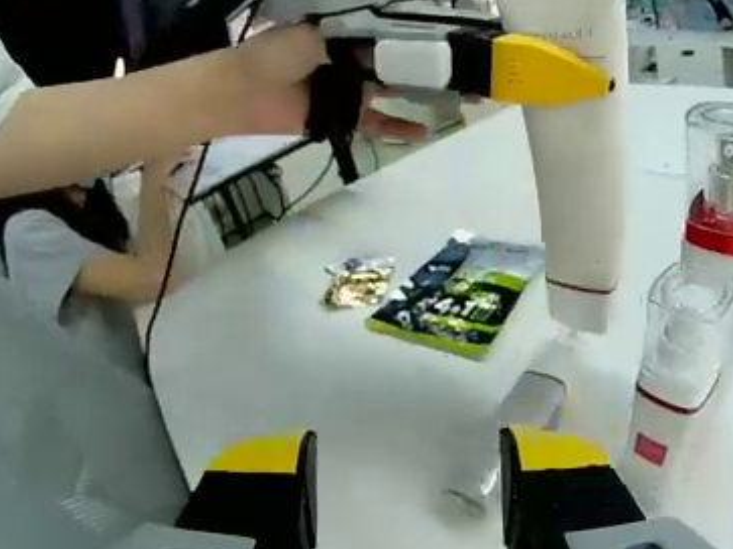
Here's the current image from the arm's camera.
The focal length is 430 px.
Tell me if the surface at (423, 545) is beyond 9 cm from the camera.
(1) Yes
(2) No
(1)
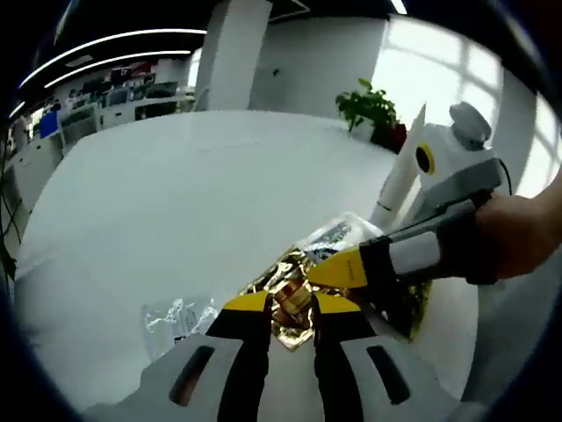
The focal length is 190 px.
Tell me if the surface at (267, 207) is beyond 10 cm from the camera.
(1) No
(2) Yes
(2)
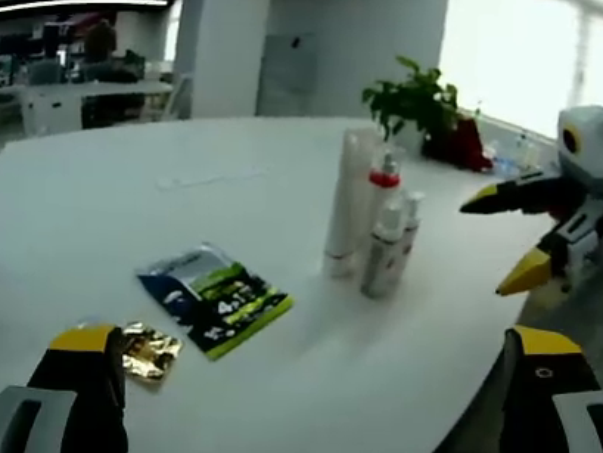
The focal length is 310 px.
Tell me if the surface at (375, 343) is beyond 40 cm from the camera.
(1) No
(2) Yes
(1)
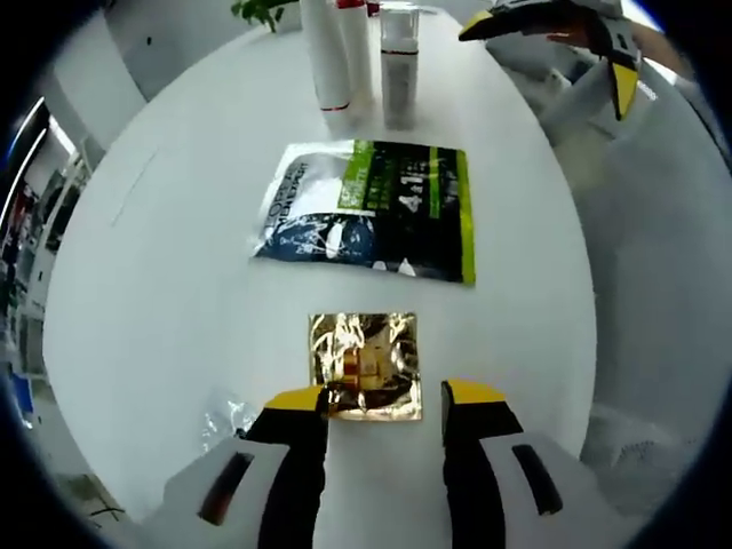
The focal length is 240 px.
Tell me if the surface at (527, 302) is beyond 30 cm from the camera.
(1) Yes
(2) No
(2)
